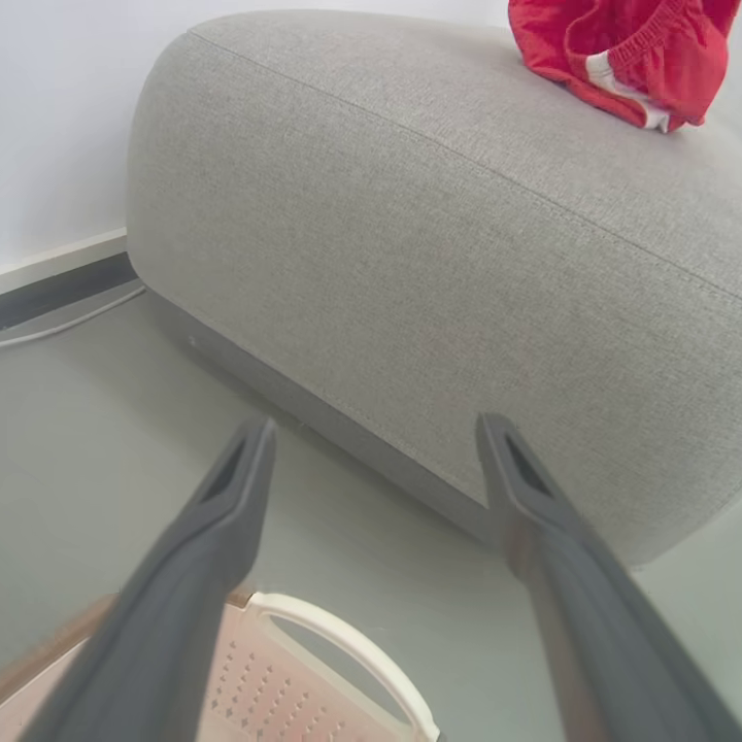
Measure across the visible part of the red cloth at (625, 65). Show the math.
Actual span ≈ 14.0 cm
Endpoints: (527, 65), (726, 65)
Span in pixels = 726 - 527 = 199 px
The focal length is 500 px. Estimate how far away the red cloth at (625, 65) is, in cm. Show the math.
Depth = focal length * actual span / span in pixels = 500 * 14.0 / 199 = 35.2 cm
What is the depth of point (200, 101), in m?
0.369
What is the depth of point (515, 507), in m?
0.079
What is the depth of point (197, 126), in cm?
37.4
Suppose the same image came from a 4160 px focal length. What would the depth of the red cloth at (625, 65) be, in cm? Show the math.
Depth = focal length * actual span / span in pixels = 4160 * 14.0 / 199 = 292.7 cm
